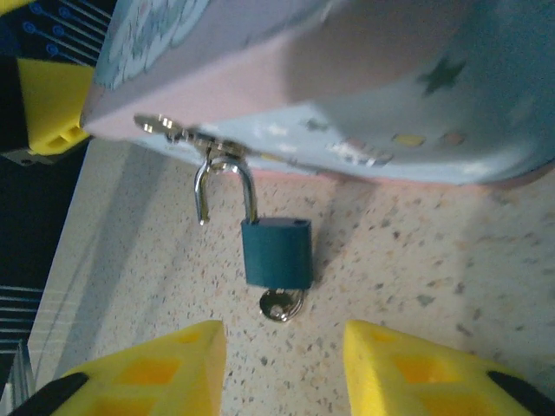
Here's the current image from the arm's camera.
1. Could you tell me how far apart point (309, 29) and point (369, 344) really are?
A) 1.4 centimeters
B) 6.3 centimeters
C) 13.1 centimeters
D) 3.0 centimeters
B
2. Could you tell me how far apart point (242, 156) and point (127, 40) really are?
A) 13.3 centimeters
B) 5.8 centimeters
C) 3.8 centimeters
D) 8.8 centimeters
B
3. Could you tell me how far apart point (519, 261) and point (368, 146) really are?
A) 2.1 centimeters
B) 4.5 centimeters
B
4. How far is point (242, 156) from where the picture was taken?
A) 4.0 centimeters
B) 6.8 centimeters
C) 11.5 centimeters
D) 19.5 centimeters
C
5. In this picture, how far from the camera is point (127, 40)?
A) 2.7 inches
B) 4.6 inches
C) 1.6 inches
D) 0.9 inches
B
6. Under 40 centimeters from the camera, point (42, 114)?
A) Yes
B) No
A
